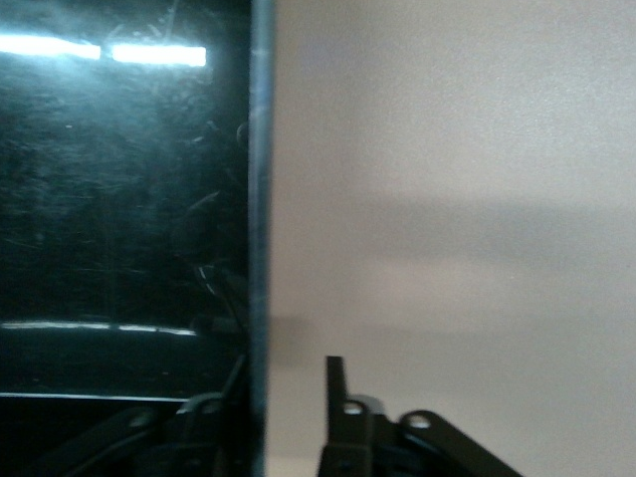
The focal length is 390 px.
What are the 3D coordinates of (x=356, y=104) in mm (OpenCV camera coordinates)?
(18, -62, 180)

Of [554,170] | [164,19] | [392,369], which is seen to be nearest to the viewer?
[164,19]

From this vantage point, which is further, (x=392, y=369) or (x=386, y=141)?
(x=392, y=369)

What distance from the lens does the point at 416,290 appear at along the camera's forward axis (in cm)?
20.2

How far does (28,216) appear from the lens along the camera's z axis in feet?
0.592

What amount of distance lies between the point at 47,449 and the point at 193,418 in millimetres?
135

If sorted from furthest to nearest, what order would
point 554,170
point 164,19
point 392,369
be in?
point 392,369, point 554,170, point 164,19

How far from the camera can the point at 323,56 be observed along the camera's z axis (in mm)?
175

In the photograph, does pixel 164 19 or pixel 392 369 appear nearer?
pixel 164 19

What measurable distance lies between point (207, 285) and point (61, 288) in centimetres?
7.1

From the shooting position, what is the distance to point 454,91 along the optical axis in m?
0.179

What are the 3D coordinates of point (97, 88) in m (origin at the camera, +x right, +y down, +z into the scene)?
(-0.096, -0.065, 0.169)

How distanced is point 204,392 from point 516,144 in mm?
200

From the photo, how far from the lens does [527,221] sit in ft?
0.636

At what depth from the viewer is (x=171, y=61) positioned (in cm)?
16.7

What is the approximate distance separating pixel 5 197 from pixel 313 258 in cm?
14.6

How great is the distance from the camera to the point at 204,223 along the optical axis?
183 mm

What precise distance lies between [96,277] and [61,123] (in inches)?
2.84

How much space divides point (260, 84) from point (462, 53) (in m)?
0.093

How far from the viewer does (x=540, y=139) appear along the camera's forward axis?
7.27 inches

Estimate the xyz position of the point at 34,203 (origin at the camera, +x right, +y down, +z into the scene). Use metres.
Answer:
(-0.131, -0.016, 0.179)

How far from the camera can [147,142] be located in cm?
17.4

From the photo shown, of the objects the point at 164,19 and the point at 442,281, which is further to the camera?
the point at 442,281
